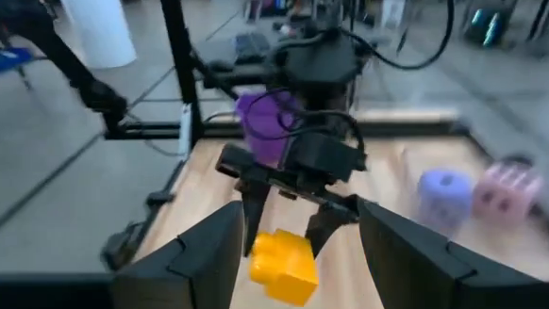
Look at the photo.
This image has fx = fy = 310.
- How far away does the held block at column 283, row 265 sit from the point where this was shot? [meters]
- 0.27 metres.
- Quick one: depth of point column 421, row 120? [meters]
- 0.88 metres.
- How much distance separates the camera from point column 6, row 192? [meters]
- 2.11 metres.
